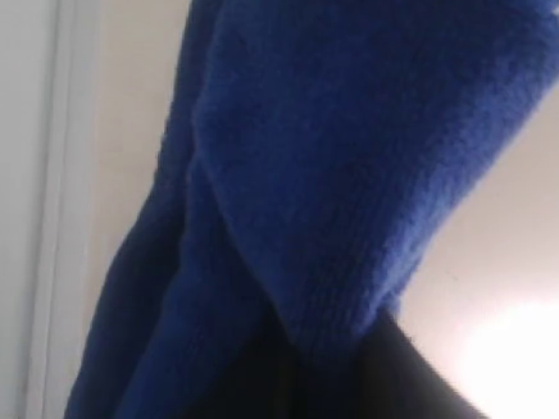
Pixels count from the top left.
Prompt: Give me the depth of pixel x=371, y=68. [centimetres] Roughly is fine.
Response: I'd say 10 cm.

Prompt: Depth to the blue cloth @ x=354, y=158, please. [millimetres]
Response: Close to 97 mm.

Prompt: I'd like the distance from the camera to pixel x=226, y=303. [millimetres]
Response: Around 111 mm.

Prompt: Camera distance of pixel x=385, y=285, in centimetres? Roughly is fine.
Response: It's roughly 10 cm from the lens.

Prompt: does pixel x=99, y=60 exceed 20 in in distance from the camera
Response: no

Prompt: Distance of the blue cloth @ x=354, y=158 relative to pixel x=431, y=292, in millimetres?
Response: About 262 mm, straight-line.

